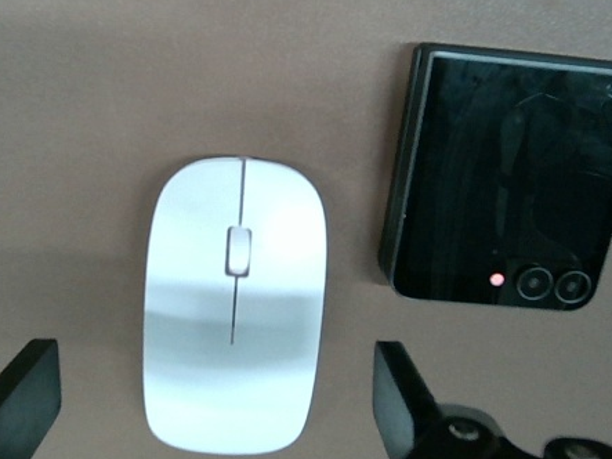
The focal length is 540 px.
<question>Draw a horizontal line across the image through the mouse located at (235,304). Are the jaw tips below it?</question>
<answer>yes</answer>
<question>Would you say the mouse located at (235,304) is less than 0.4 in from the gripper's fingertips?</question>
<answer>no</answer>
